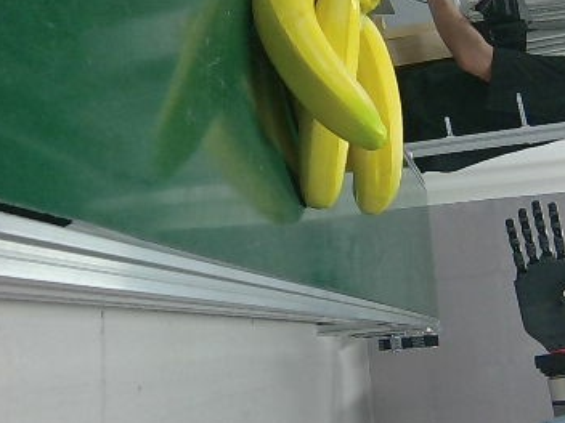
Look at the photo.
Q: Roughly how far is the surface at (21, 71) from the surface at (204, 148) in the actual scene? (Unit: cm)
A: 15 cm
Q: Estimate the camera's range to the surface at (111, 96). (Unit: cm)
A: 27 cm
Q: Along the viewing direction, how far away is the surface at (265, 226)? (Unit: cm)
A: 45 cm
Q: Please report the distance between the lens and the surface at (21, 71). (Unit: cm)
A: 22 cm
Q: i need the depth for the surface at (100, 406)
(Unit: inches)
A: 25 in
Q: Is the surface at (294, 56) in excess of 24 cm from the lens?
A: yep
